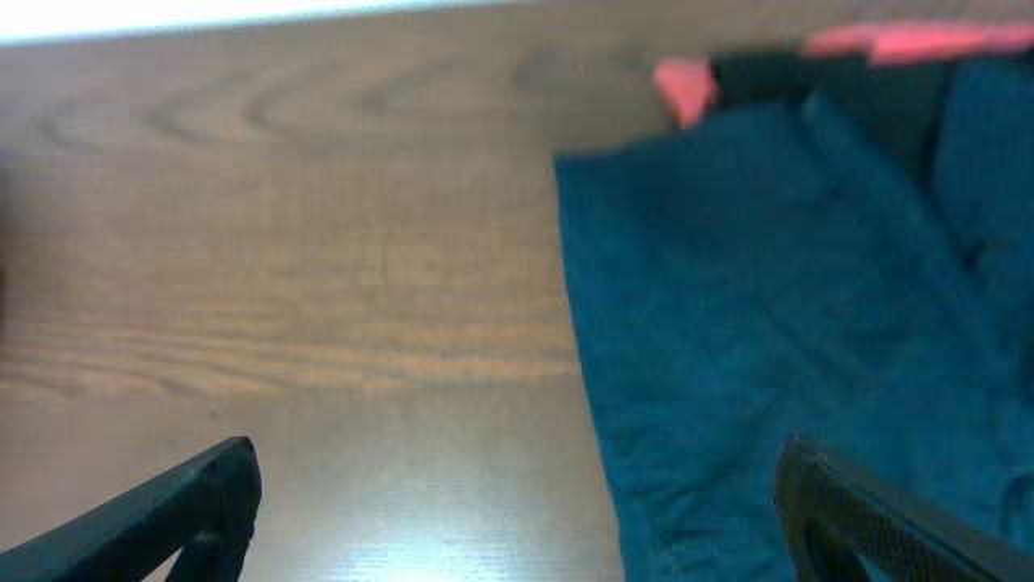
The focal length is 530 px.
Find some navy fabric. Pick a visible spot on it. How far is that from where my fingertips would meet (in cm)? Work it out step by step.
Where the fingertips would meet: pixel (511, 481), depth: about 9.5 cm
Navy fabric: pixel (784, 312), depth: about 36.6 cm
Forward = object depth - fingertip depth = 36.6 - 9.5 = 27.1 cm
Right of the fingertips: about 19.1 cm
Down from the fingertips: about -1.8 cm
Distance = sqrt(forward^2 + right^2 + down^2) = sqrt(27.1^2 + 19.1^2 + (-1.8)^2) = 33.2 cm
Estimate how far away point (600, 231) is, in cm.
40.2
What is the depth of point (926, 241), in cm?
35.6
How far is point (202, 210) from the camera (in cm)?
44.4
